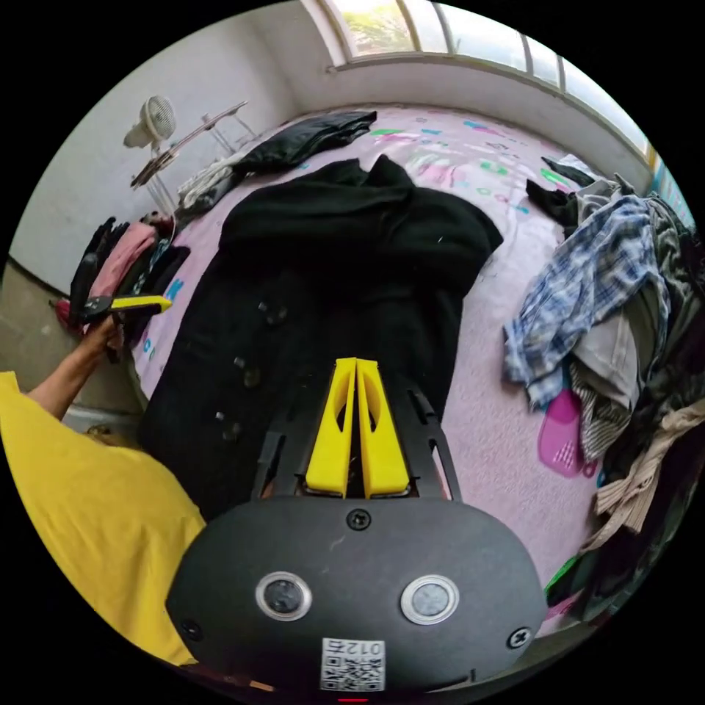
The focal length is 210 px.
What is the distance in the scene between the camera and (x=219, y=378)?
1.092ft

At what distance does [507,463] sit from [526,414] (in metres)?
0.083

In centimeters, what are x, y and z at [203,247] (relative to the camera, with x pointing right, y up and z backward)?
(-56.2, 41.7, -57.6)

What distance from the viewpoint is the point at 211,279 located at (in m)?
0.420

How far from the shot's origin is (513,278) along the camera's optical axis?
1.025 feet

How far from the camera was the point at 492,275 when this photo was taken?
12.70 inches

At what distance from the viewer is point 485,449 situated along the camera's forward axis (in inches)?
9.98

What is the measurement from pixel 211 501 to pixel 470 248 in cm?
61.8

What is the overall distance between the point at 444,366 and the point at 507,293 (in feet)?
0.715

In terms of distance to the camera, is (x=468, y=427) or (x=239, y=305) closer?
(x=468, y=427)

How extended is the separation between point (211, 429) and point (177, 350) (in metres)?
0.245

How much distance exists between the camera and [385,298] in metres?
0.295

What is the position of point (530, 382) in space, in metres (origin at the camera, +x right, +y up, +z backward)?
(0.275, -0.037, -0.248)

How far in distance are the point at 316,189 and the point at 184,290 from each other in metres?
0.523

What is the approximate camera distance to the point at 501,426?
0.841 ft

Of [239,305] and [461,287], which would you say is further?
[239,305]

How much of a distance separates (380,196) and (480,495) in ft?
1.661

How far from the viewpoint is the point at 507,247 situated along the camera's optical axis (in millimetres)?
333

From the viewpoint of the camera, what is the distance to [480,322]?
306mm

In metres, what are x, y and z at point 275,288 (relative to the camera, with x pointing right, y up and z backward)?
(-0.139, 0.125, -0.339)
